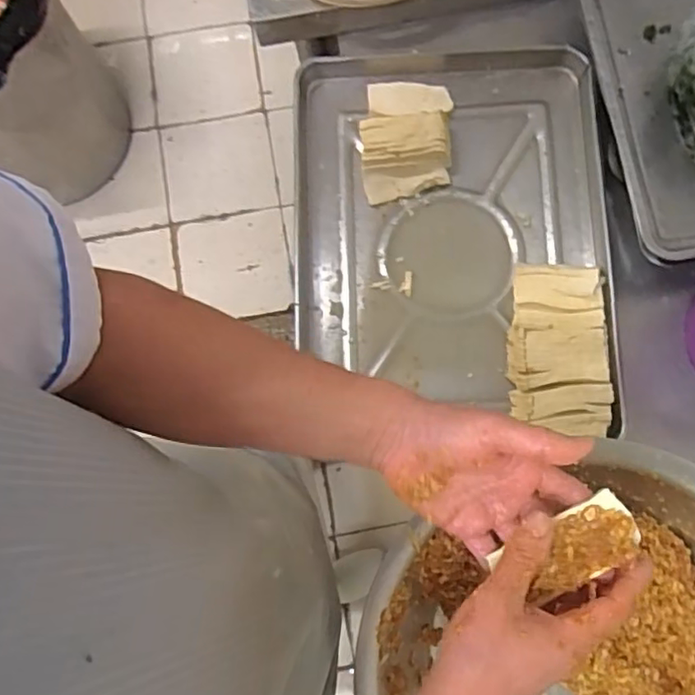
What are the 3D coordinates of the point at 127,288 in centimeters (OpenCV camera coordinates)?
(-14.8, -3.6, 46.1)

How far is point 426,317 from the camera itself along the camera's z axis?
0.840 metres

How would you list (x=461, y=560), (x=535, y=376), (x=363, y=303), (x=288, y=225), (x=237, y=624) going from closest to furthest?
(x=237, y=624) → (x=461, y=560) → (x=535, y=376) → (x=363, y=303) → (x=288, y=225)

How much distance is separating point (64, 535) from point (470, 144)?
0.762 meters

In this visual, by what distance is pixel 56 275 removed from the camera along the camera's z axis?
1.400 feet

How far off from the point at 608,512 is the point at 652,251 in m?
0.453

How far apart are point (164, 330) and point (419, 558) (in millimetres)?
360

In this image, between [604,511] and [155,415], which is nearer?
[604,511]

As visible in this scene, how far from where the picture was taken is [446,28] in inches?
37.96

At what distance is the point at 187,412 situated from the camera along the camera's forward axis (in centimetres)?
45.9

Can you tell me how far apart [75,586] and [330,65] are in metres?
0.797

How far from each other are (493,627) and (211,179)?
156.1 cm

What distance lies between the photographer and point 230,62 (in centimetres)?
183.1

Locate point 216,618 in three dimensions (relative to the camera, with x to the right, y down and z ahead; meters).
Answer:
(-0.078, 0.169, 0.377)

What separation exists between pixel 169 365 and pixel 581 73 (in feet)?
2.403

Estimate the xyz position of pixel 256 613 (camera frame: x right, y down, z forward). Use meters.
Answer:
(-0.063, 0.192, 0.433)

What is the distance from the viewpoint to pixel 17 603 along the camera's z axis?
0.268m

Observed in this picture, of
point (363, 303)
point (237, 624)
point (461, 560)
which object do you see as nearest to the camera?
point (237, 624)

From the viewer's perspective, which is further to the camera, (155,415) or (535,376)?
(535,376)

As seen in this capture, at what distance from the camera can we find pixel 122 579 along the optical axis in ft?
1.067

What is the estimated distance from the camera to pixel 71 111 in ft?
5.189

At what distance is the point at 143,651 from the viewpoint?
0.310 metres

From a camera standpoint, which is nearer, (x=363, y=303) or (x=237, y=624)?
(x=237, y=624)
